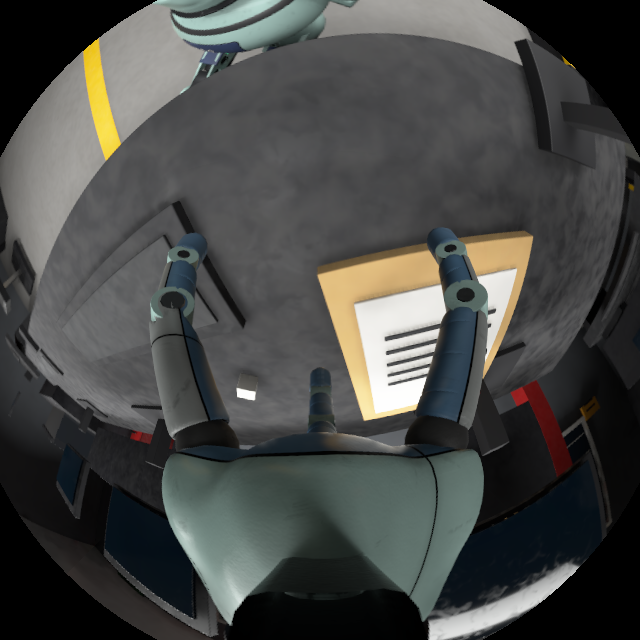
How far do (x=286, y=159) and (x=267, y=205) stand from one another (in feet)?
0.164

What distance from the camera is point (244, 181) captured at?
17.0 cm

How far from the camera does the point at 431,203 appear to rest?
7.24 inches

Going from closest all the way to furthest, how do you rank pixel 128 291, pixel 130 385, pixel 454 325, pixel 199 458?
1. pixel 199 458
2. pixel 454 325
3. pixel 128 291
4. pixel 130 385

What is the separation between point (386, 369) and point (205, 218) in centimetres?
32.3

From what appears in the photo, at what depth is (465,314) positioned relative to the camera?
60mm

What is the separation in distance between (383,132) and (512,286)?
0.262 m

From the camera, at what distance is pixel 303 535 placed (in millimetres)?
17

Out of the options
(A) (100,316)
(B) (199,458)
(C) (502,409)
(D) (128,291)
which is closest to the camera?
(B) (199,458)

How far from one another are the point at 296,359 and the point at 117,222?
341 mm

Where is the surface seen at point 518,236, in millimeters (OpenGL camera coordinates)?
(254, 107, -178)

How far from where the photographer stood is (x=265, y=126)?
0.135 metres

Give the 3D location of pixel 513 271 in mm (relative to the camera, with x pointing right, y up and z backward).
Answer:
(261, 65, -204)

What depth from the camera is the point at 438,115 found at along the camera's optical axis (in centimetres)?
11.9

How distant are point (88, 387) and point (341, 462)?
3.862 feet

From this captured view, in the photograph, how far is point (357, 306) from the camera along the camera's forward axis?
242 millimetres

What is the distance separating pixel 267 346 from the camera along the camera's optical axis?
321mm

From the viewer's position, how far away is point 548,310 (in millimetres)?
281

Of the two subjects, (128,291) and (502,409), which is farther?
(502,409)

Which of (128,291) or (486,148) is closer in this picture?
(486,148)

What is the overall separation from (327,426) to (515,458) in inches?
29.06

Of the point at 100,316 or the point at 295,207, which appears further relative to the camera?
the point at 100,316

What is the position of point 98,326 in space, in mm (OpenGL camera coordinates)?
(-423, -12, -257)
